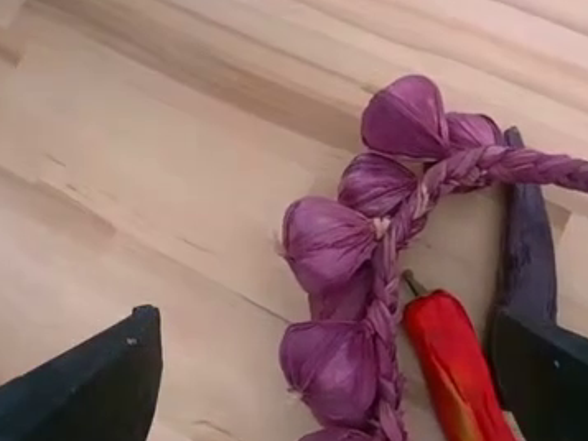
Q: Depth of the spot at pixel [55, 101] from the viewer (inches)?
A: 15.4 inches
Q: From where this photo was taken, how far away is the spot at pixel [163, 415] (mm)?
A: 327 millimetres
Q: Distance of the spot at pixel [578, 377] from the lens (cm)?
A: 8.0 centimetres
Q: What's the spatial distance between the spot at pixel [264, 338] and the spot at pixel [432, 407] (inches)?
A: 4.3 inches
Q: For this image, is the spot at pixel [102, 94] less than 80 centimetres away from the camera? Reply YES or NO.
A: YES
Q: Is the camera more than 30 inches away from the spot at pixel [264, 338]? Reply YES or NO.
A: NO
